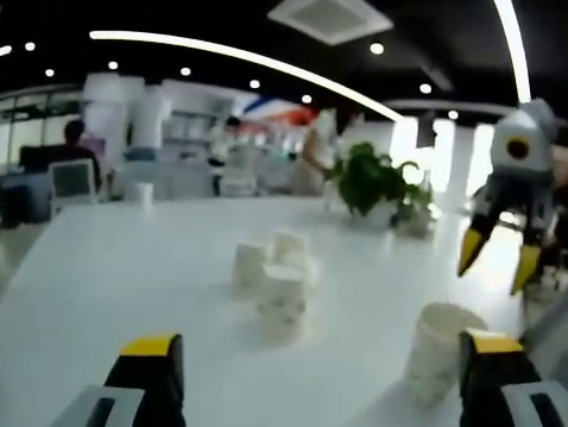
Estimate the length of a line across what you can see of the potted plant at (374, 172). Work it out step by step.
Physical span ≈ 32.8 cm
Opposite edges: (359, 143), (399, 218)
Apparent span = √((399 - 359)² + (218 - 143)²) = 85 px
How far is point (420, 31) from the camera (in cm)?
219.6
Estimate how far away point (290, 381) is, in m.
0.222
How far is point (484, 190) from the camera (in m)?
0.233
